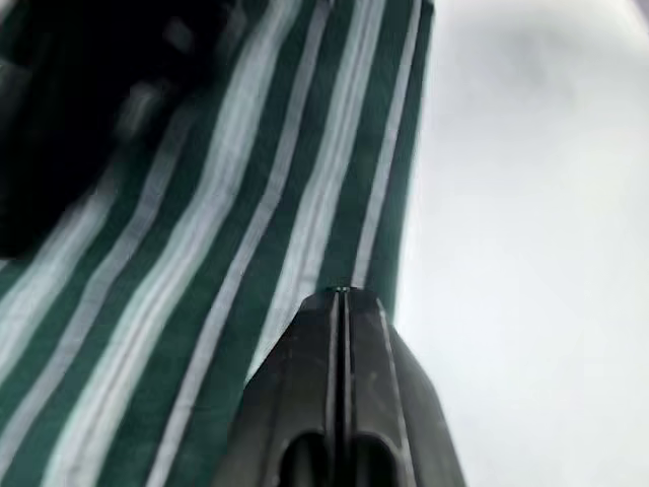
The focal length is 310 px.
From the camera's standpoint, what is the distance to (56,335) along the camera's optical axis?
0.104m

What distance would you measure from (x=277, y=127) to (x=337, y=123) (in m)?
0.026

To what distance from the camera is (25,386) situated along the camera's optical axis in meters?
0.099

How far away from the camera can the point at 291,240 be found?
117 mm

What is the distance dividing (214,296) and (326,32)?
138 mm

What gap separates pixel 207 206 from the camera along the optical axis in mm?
119

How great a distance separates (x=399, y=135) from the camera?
0.448ft

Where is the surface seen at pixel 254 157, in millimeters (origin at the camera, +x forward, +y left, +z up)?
(128, 32, 44)

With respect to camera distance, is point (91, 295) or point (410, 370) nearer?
point (410, 370)

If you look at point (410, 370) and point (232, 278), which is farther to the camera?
point (232, 278)

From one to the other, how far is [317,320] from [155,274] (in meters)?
0.073

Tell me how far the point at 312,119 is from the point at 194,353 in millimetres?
107

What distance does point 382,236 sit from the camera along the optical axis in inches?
4.66

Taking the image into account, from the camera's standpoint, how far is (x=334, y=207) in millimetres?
123

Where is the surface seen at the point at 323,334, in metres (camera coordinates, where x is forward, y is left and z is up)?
(0.066, 0.002, -0.015)

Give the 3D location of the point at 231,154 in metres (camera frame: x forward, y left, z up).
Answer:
(0.128, 0.042, 0.046)

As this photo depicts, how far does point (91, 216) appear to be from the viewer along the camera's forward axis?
11.5 cm

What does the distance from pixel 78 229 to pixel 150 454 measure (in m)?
0.083

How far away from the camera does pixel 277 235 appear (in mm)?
118

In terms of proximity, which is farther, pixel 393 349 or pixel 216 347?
pixel 216 347
